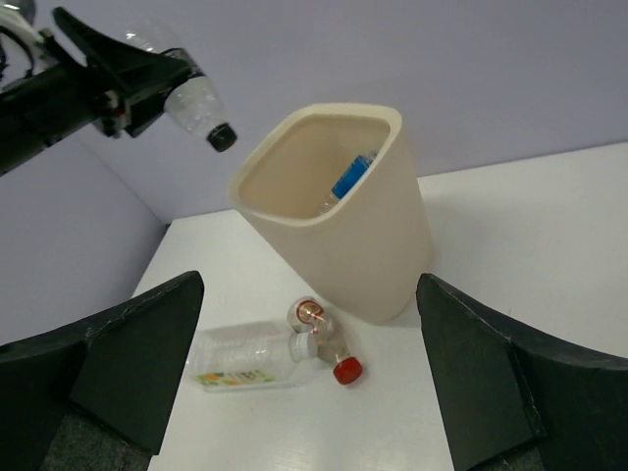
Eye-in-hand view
To line up with the red cap, the gripper must shift right.
From the lens, the bin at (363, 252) is about 45.3 cm away.
The left-right offset of the bin with respect to the end effector is 5.2 cm right.
